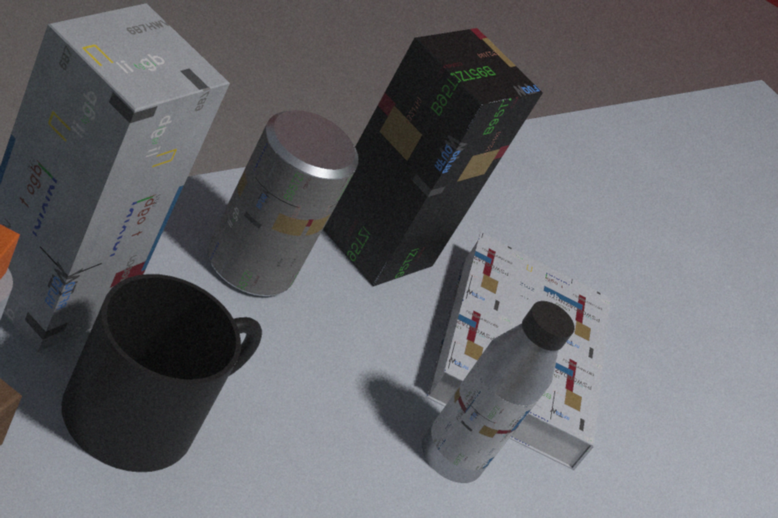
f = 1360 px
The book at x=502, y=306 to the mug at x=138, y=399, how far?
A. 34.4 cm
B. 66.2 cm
A
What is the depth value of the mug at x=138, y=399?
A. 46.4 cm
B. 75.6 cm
B
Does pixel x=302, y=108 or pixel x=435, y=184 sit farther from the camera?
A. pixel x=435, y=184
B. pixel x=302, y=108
B
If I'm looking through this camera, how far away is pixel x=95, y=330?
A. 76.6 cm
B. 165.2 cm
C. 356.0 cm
A
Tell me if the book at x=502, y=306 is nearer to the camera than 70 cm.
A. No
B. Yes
A
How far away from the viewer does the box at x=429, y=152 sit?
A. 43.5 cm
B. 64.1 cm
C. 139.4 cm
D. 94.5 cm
D
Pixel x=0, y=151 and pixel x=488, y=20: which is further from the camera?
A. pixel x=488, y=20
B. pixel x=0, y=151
A
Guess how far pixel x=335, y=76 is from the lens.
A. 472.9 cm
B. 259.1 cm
B
